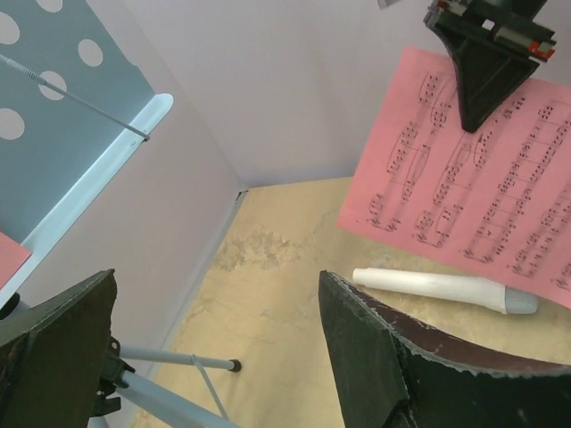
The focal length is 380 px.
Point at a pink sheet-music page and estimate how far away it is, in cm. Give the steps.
Pixel: (487, 200)
Edge pixels: (470, 272), (540, 80)
Apparent size = sqrt((540 - 470)^2 + (272 - 80)^2) = 204 px
Actual size ≈ 21.0 cm
Distance = focal length * actual size / apparent size = 380 * 21.0 / 204 = 39.1 cm
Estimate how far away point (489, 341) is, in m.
0.471
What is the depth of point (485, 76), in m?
0.350
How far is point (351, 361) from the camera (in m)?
0.107
